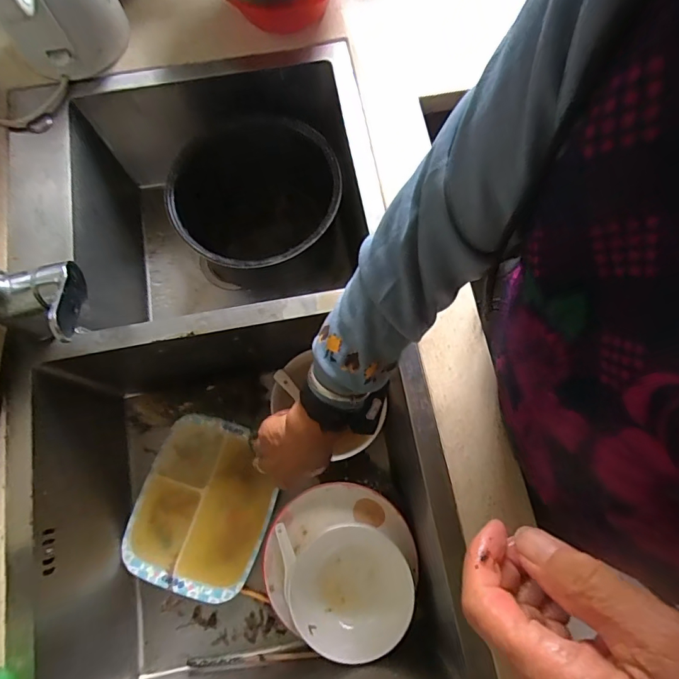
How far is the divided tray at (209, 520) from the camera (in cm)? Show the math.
Opposite edges: (240, 425), (173, 593)
Physical span ≈ 25.4 cm
Apparent span = √((240 − 173)² + (593 − 425)²) = 181 px
Focal length ≈ 450 px
Distance from the camera = focal length × physical span ÷ apparent span = 450 × 25.4 ÷ 181 = 63.1 cm
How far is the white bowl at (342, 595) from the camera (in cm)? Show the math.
Opposite edges: (350, 524), (350, 665)
Physical span ≈ 17.9 cm
Apparent span = 665 − 524 = 141 px
Distance from the camera = focal length × physical span ÷ apparent span = 450 × 17.9 ÷ 141 = 57.1 cm
